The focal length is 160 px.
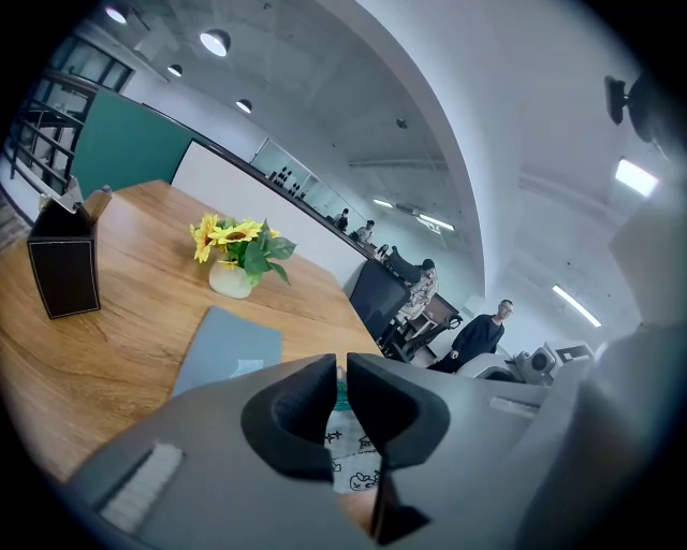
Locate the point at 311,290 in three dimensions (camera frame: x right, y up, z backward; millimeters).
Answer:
(-124, -68, -627)

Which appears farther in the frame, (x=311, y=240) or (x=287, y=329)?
(x=311, y=240)

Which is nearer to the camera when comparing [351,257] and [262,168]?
[351,257]

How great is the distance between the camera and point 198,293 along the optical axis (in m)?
0.256

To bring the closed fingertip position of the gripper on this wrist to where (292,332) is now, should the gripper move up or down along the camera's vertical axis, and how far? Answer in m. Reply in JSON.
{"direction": "down", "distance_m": 0.090}

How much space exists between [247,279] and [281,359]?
0.178 m

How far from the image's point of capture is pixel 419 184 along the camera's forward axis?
367.4 centimetres

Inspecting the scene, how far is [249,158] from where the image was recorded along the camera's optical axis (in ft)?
12.605

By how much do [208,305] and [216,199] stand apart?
549mm

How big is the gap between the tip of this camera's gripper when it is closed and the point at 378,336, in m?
1.253

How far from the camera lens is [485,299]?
3.189m

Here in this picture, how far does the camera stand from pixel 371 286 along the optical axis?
3.631ft

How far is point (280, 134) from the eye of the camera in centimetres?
372.5

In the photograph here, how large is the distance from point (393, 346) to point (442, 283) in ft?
11.946

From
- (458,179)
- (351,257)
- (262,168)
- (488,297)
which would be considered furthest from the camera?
(262,168)

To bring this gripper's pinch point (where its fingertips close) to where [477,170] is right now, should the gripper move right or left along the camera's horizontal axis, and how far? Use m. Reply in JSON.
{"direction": "right", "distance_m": 1.343}

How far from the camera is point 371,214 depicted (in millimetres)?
5245

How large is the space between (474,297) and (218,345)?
4730 mm

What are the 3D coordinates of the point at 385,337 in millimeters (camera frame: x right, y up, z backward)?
(470, -716, -1695)

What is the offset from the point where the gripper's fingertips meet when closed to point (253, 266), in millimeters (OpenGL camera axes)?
(-162, 65, -148)

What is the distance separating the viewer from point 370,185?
513.0 cm

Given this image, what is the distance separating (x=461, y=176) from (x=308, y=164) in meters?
4.659

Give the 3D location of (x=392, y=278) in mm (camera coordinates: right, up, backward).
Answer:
(355, -39, -1147)

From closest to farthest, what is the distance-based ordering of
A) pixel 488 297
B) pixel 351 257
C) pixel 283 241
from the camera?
pixel 283 241
pixel 351 257
pixel 488 297

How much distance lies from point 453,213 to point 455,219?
18.7cm

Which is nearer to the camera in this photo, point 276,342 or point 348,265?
point 276,342

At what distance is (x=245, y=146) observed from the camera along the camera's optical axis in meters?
3.574
